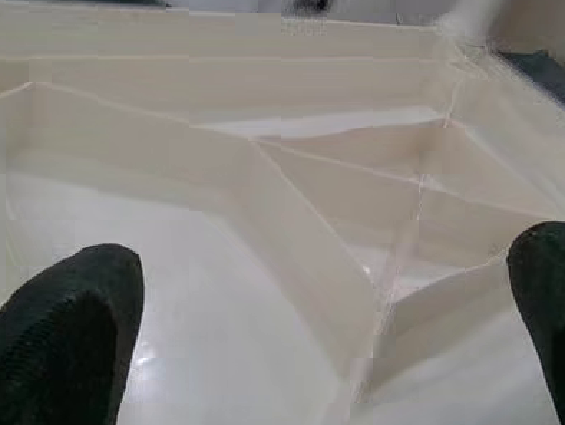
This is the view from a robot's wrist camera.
(1) Estimate how far from the lens the spot at pixel (60, 264) is. Report lengths in cm. Leave out the unit.
Solution: 8.5
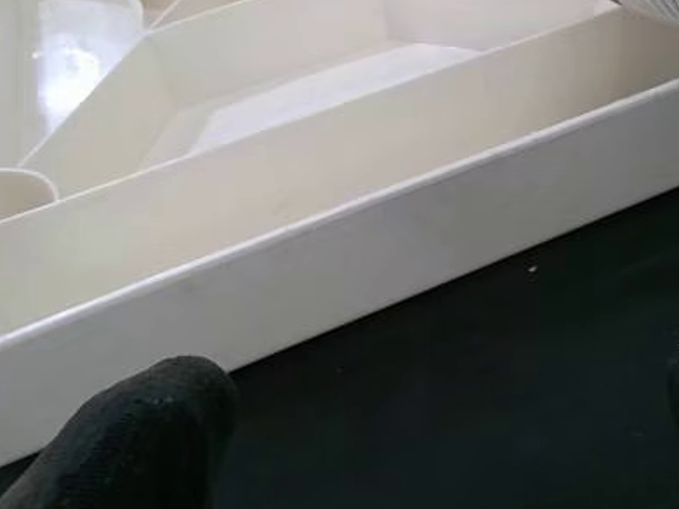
(2) Estimate how far from the lens the spot at pixel (546, 447) is. Report lengths in cm. Leave out the unit.
Solution: 14.4
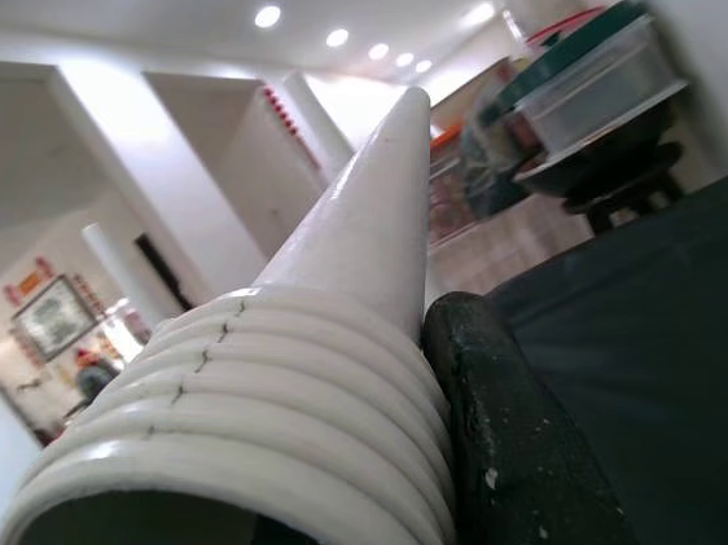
(3) Estimate how far from the lens the spot at pixel (570, 66) is. Report lengths in cm. Leave out the unit.
Solution: 99.9
